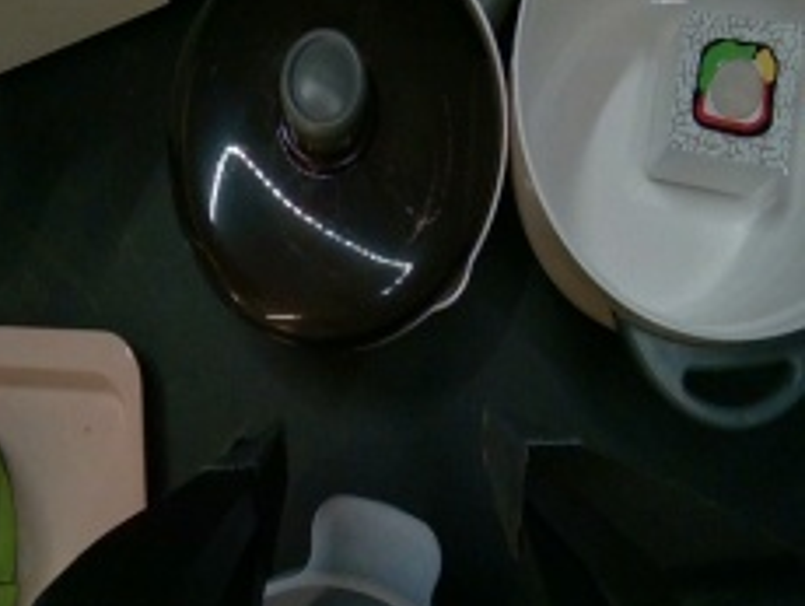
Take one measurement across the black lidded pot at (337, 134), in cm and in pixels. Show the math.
True span ≈ 11.6 cm
Edges: (174, 103), (504, 146)
Span in the image = √((504 − 174)² + (146 − 103)²) = 333 px
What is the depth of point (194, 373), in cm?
22.8
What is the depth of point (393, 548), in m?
0.162
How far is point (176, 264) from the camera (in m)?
0.233
